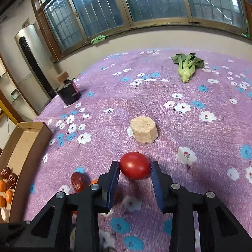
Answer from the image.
estimated depth of the spot at pixel x=82, y=45: 47.6 inches
the spot at pixel x=36, y=103 observed depth: 63.2 inches
the spot at pixel x=56, y=156 depth value: 7.5 inches
